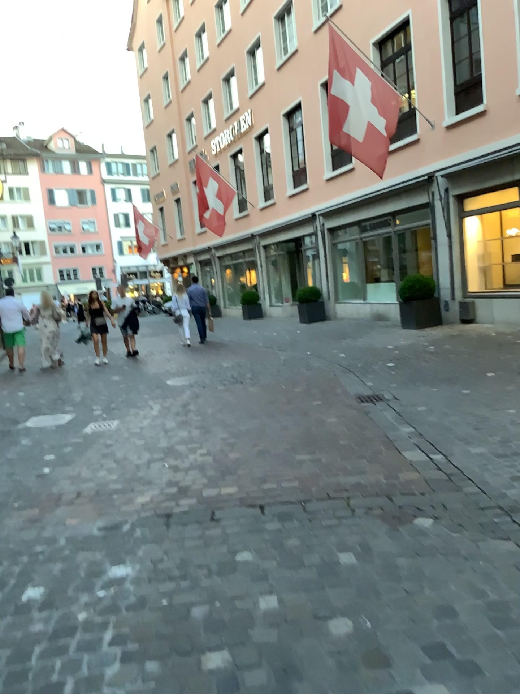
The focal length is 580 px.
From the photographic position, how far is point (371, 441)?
4406 mm

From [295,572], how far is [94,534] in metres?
1.24

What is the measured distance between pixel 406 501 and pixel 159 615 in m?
1.56

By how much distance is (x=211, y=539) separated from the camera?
294 centimetres

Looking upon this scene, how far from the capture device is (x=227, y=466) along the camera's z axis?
4145 millimetres

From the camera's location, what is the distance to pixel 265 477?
3826mm

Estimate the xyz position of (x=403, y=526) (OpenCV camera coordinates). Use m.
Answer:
(0.73, 0.94, 2.92)

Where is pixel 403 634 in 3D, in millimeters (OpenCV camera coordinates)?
(508, 1034, 2023)

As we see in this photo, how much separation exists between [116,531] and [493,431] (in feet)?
9.33

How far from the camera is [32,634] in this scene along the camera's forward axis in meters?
2.24

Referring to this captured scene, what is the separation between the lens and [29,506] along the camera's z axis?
3729 millimetres

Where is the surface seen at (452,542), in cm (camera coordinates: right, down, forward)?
(91, 95, 271)

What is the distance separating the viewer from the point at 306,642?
201 centimetres

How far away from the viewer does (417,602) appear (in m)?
2.22

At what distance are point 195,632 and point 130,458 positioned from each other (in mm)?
2612

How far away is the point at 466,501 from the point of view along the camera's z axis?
3.18 metres
